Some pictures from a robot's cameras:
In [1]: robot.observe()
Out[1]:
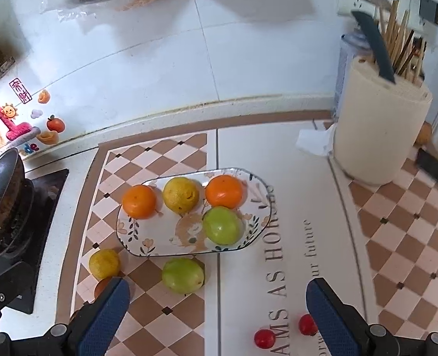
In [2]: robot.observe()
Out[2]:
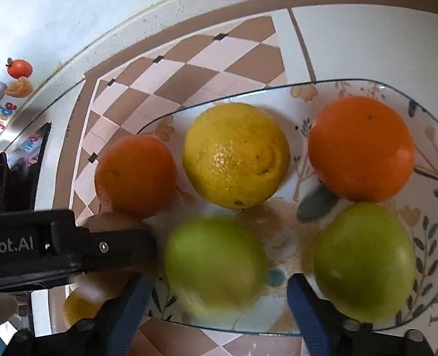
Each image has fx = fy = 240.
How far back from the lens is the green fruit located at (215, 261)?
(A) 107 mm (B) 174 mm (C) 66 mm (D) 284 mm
A
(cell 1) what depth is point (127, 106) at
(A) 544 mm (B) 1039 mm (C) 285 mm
A
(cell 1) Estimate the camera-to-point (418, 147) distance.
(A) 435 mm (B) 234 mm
A
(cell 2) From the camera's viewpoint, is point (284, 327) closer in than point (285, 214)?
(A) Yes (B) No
A
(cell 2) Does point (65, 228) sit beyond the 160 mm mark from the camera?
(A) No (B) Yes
A
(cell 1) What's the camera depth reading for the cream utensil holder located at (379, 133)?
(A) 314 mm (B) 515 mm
A
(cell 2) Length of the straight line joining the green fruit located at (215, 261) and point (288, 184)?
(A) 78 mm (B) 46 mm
A
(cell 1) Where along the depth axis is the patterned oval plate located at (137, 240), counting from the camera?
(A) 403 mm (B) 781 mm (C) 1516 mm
A
